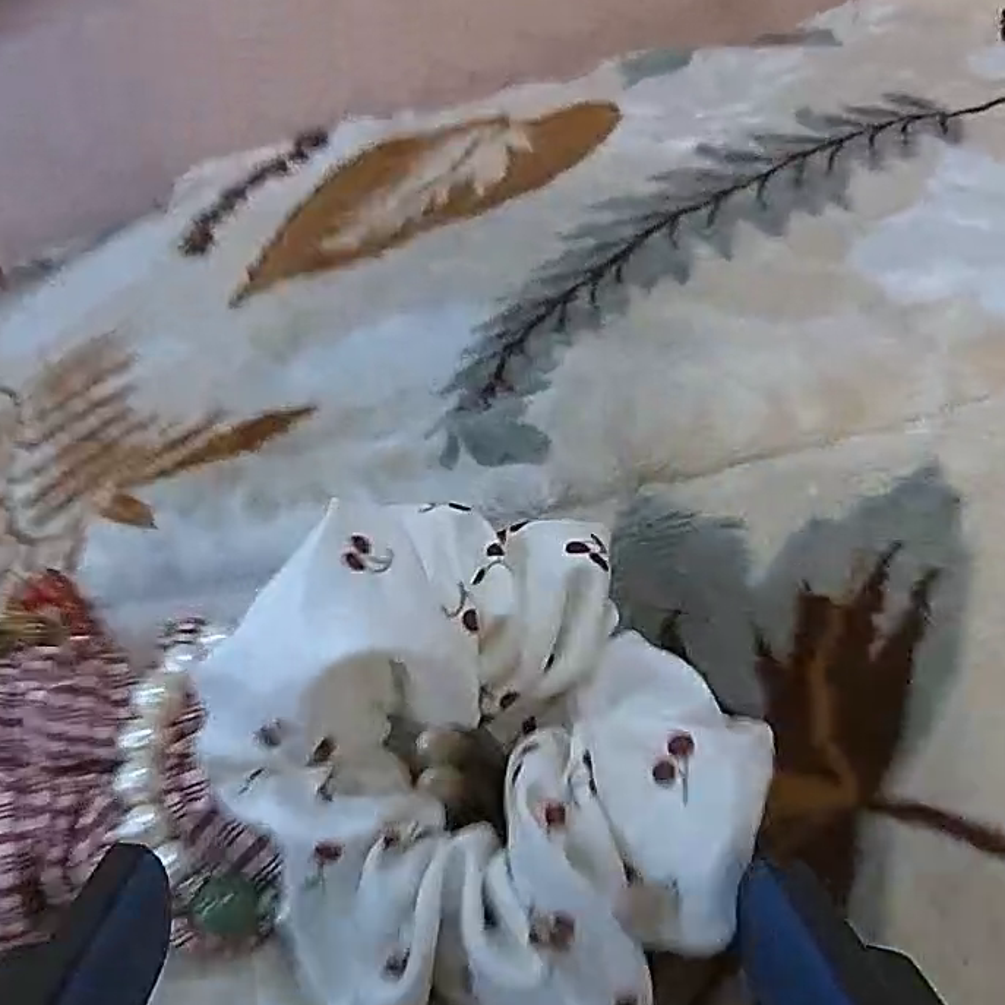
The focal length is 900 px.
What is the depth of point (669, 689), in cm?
12.8
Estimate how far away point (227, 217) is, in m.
0.369
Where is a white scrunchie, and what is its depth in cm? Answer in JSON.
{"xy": [407, 615], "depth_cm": 11.8}
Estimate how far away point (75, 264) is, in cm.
41.5
